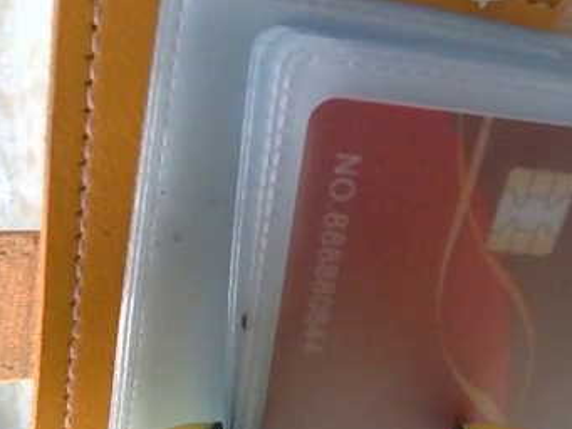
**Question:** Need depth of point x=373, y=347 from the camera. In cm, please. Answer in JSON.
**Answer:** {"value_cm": 8}

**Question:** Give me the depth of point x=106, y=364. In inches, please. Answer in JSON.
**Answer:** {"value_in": 3}

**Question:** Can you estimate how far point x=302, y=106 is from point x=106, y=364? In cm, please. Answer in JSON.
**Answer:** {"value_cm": 4}

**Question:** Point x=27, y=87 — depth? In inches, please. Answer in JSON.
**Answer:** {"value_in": 11}

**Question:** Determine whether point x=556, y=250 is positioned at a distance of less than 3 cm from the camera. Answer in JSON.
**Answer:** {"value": false}

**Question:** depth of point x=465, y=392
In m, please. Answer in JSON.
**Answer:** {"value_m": 0.09}

